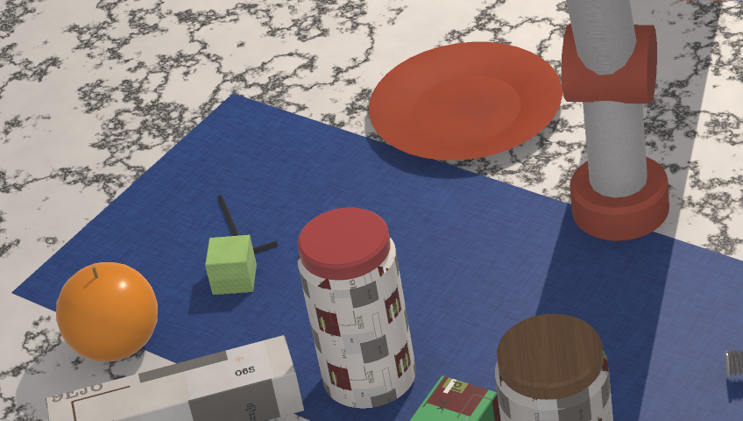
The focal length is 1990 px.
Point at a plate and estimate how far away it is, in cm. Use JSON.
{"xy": [465, 101], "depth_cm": 175.0}
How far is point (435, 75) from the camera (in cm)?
178.0
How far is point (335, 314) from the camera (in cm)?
141.7
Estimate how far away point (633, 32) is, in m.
1.473
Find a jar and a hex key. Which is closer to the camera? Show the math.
Jar: at (356, 307), depth ~ 141.1 cm
Hex key: at (235, 230), depth ~ 165.8 cm
Depths: 141.1 < 165.8
Closer to the camera: jar
